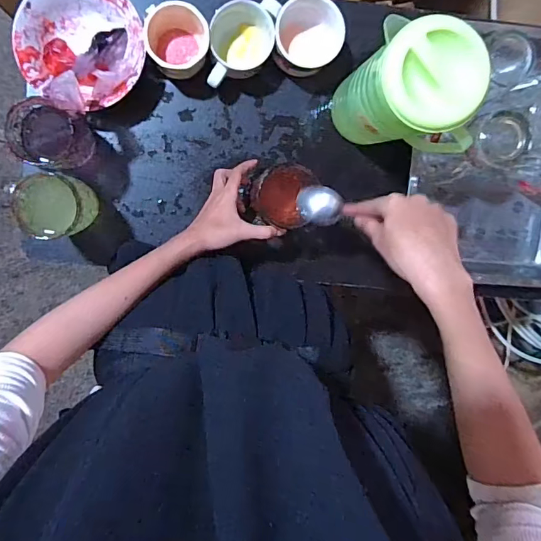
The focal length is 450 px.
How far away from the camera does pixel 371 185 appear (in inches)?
25.45

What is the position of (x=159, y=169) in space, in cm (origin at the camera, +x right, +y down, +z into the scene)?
(-15.4, -14.0, 60.3)

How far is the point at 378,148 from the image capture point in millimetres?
625

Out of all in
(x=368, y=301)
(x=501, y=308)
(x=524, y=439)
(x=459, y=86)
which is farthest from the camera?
(x=368, y=301)

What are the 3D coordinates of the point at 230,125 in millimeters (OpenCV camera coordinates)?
(-57, -202, 610)

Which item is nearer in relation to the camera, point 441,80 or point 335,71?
point 441,80

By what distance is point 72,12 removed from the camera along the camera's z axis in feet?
1.744

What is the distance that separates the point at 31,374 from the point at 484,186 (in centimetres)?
63.4

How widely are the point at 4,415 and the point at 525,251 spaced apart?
711 mm

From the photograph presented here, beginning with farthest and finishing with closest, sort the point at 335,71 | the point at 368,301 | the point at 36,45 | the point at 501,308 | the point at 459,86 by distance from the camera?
the point at 368,301 → the point at 501,308 → the point at 335,71 → the point at 36,45 → the point at 459,86

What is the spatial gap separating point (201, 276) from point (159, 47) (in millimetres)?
320

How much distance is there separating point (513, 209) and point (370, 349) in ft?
2.938

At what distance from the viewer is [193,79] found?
586mm

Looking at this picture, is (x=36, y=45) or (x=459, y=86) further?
(x=36, y=45)

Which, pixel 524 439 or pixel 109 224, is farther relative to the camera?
pixel 109 224

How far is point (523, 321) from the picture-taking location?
3.673 ft

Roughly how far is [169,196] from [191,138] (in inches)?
3.38

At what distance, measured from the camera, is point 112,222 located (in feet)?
2.024

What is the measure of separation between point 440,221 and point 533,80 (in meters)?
0.326

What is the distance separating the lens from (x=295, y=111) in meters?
0.623

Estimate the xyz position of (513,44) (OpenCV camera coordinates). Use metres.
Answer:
(0.286, -0.268, 0.541)

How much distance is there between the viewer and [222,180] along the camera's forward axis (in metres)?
0.567

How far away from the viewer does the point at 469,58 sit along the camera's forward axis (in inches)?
17.67
